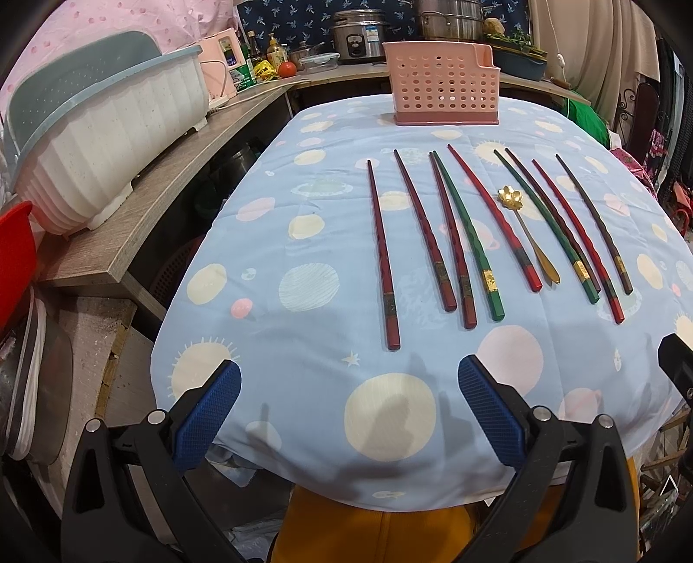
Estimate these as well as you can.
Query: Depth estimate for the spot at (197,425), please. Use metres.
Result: Estimated at 0.069 metres.
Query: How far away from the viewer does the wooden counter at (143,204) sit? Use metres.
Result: I'd estimate 0.234 metres.
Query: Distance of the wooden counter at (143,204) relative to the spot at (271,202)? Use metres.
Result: approx 0.160 metres
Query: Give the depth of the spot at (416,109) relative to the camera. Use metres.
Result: The spot at (416,109) sits about 0.351 metres away.
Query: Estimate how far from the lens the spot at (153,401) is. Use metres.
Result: Maybe 0.251 metres.
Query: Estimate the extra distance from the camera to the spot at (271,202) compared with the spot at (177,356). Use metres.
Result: Looks like 0.106 metres.
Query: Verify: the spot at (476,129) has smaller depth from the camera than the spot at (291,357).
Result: No.
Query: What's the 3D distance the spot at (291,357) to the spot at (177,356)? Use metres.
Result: Straight line: 0.105 metres.
